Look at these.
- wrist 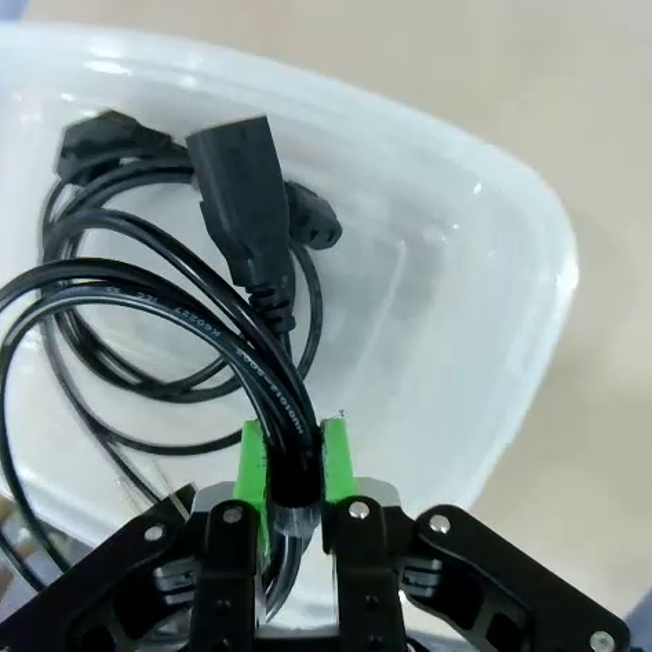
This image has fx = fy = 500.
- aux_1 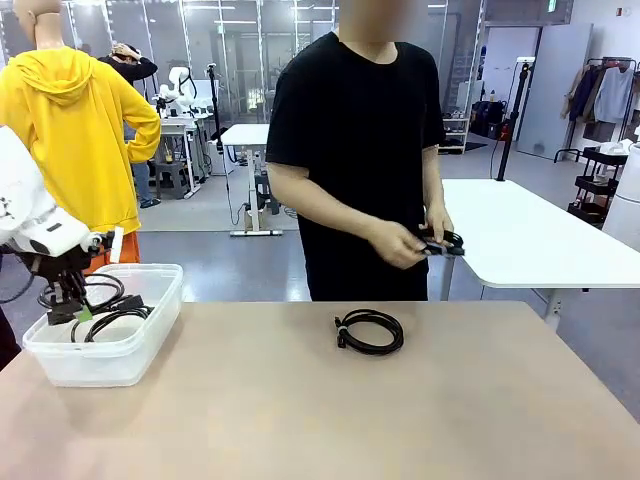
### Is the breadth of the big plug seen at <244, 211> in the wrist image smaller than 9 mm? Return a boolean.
false

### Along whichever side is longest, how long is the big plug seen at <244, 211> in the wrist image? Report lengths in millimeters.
roughly 59 mm

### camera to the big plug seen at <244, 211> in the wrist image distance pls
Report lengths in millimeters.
roughly 123 mm

